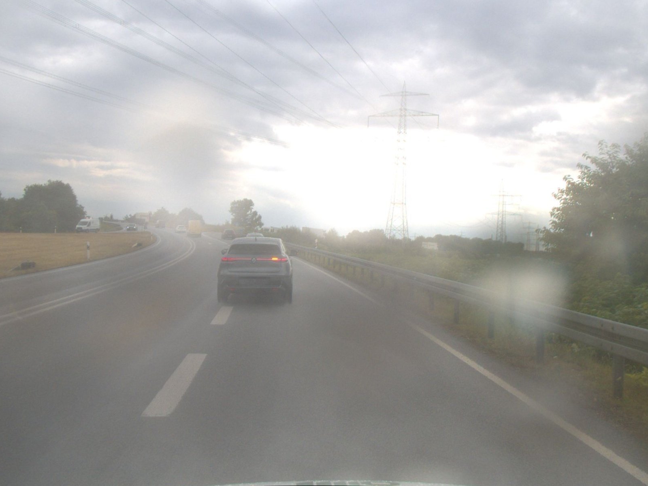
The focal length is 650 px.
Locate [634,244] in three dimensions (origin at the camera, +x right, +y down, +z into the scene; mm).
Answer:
(7337, 18, 15554)

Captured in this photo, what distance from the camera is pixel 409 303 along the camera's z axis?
15591mm

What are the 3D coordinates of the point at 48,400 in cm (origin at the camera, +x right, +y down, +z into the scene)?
(-266, 145, 628)

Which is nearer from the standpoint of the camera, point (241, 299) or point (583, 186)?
point (241, 299)

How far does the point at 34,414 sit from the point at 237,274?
8335mm

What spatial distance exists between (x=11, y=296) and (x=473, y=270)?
1473 cm

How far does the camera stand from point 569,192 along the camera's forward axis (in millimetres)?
17344

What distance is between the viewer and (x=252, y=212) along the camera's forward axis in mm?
13861

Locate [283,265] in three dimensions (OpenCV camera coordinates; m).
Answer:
(-0.87, 0.46, 14.13)

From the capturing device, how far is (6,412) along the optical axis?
19.3ft

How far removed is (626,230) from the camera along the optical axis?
1518 cm

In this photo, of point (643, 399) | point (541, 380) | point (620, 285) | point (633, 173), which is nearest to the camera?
point (643, 399)

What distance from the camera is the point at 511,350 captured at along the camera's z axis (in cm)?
950

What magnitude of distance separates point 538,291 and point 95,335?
11.9 meters

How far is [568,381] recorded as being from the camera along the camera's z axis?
24.1ft

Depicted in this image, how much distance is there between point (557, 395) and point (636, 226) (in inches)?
400

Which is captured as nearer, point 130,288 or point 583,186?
point 583,186

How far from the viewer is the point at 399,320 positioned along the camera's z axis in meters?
12.5

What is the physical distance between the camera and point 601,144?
16.4 meters

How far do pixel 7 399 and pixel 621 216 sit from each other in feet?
43.6

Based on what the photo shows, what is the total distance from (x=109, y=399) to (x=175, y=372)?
1452 mm

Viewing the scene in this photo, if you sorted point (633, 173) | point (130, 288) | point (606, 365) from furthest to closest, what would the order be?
point (130, 288), point (633, 173), point (606, 365)
